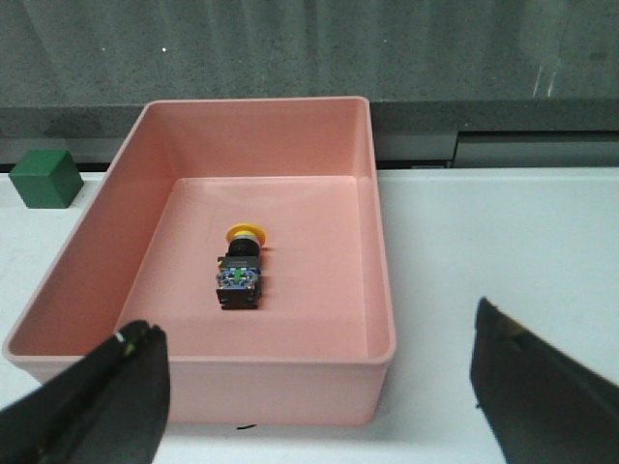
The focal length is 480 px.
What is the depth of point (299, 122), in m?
0.521
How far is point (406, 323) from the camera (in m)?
0.413
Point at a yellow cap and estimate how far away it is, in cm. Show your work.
Pixel: (244, 227)
Edges: (228, 231), (266, 236)
Size in pixels = sqrt((266 - 228)^2 + (236 - 231)^2) = 38 px
Real size: about 3.8 cm
Depth = focal length * real size / size in pixels = 480 * 3.8 / 38 = 48.0 cm
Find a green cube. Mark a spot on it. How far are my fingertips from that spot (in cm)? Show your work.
Where the fingertips would meet: at (318, 351), depth: about 11.7 cm
Green cube: at (45, 178), depth: about 52.2 cm
Forward = object depth - fingertip depth = 52.2 - 11.7 = 40.5 cm
Right of the fingertips: about -28.6 cm
Down from the fingertips: about -7.8 cm
Straight-line distance = sqrt(forward^2 + right^2 + down^2) = sqrt(40.5^2 + (-28.6)^2 + (-7.8)^2) = 50.2 cm
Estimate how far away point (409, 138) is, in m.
0.562
